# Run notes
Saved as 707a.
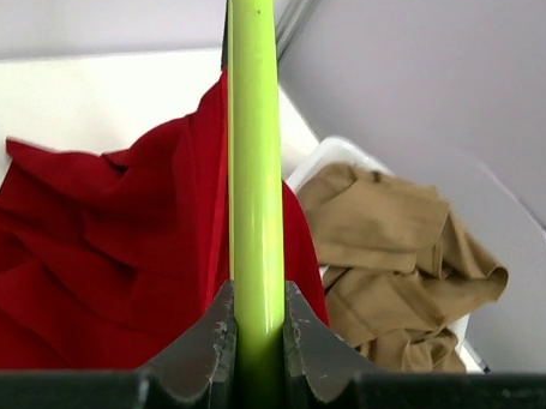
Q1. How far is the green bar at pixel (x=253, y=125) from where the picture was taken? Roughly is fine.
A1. 126 millimetres

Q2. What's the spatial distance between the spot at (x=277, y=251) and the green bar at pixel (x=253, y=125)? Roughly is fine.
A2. 34 millimetres

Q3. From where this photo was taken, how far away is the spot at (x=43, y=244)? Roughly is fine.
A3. 426 millimetres

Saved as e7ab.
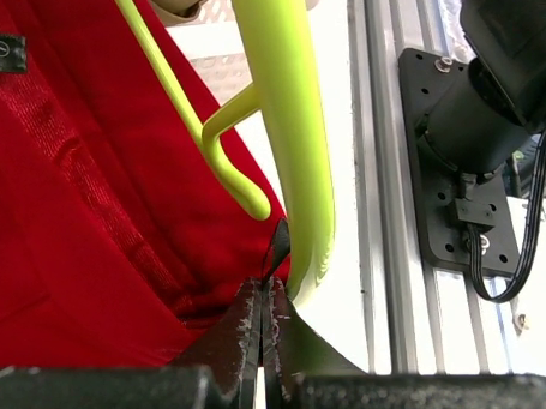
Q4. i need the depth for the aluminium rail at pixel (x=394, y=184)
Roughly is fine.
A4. 334 millimetres

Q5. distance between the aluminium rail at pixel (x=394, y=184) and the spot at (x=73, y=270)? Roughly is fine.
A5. 232 millimetres

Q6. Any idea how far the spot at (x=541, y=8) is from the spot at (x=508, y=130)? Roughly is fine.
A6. 78 millimetres

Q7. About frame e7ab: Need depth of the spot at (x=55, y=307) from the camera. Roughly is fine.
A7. 172 millimetres

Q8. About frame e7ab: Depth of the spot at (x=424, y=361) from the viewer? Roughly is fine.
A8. 259 millimetres

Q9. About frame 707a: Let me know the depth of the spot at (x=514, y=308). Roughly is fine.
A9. 684 millimetres

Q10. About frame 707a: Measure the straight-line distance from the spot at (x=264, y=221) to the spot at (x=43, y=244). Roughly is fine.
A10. 374 millimetres

